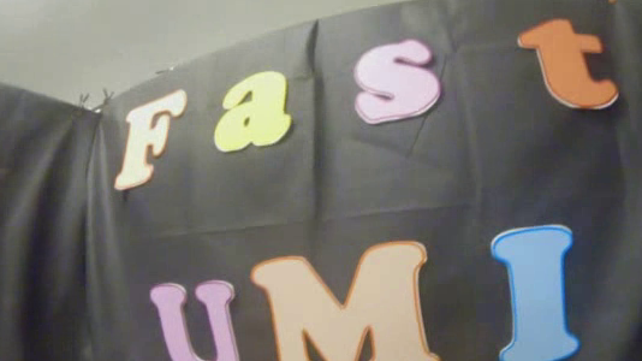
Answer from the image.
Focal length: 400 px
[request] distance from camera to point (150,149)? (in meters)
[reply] 1.084 m
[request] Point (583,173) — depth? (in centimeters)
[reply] 62.0 cm
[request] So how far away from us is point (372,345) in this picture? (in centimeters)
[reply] 68.0 cm
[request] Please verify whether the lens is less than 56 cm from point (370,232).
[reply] no
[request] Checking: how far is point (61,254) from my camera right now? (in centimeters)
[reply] 108.3 cm
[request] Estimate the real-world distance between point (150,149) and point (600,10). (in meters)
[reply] 1.319 m
